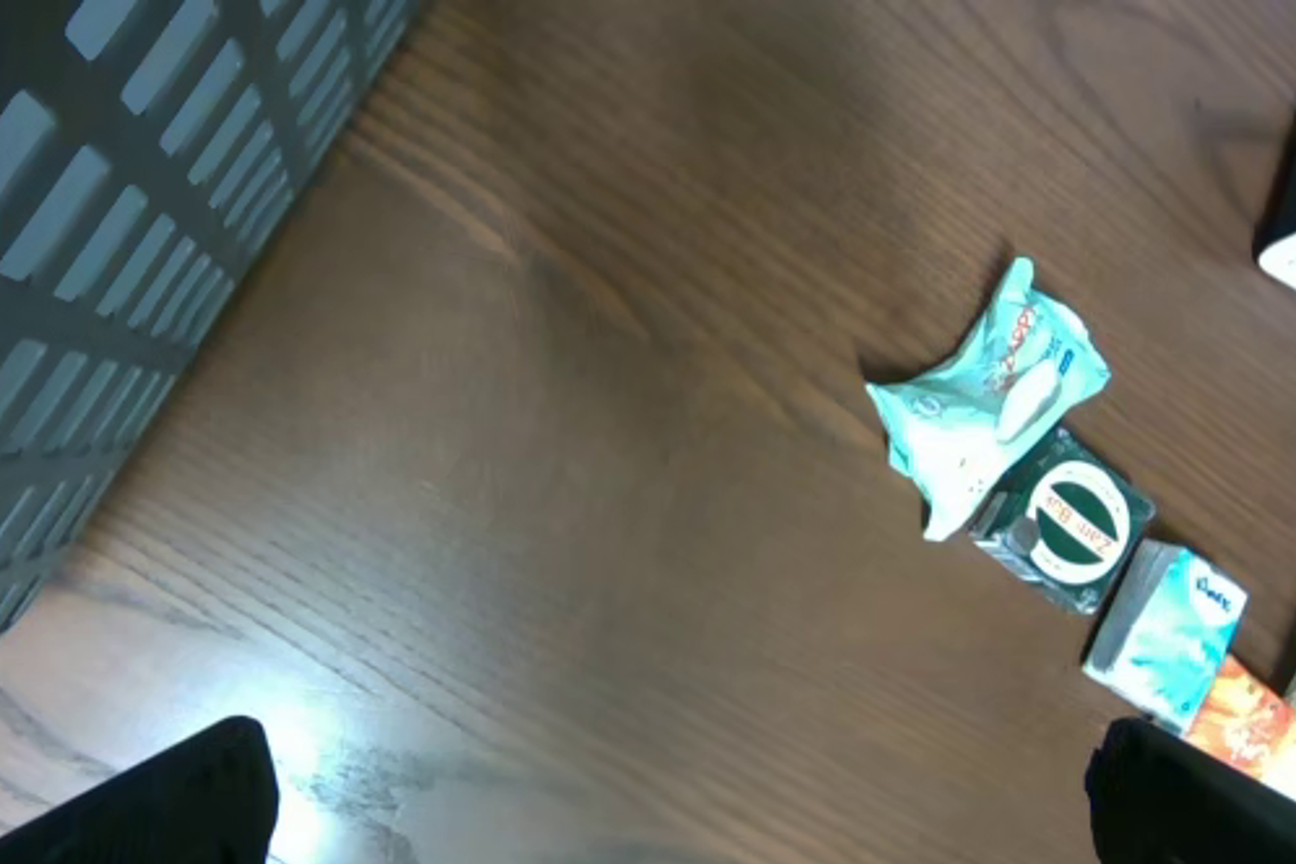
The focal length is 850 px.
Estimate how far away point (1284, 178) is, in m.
0.444
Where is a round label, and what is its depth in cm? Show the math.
Position in the image: (1076, 506)
Edge pixels: (1077, 461), (1077, 584)
Apparent size = 584 − 461 = 123 px
True size ≈ 5.6 cm
Depth = focal length × true size ÷ apparent size = 850 × 5.6 ÷ 123 = 38.7 cm
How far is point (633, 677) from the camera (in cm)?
36.2
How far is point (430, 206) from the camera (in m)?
0.341
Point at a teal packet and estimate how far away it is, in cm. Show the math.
Position in the image: (966, 415)
Edge pixels: (898, 470), (1079, 317)
Apparent size = √((1079 − 898)² + (470 − 317)²) = 237 px
True size ≈ 11.0 cm
Depth = focal length × true size ÷ apparent size = 850 × 11.0 ÷ 237 = 39.5 cm
